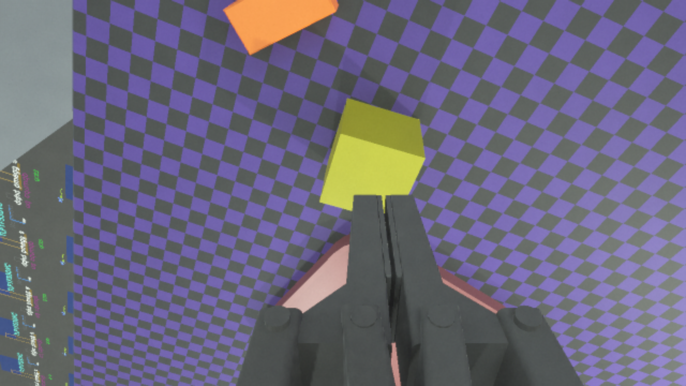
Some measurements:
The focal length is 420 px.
The estimated depth of the spot at pixel (681, 2) from the camera is 186 mm.
From the viewpoint of this photo, the cube at (372, 154) is 197 mm away.
From the lens, the spot at pixel (479, 16) is about 196 mm away.
The distance from the camera to the spot at pixel (563, 166) is 238 mm.
The block at (273, 18) lies at a distance from the cube at (372, 154) of about 76 mm.
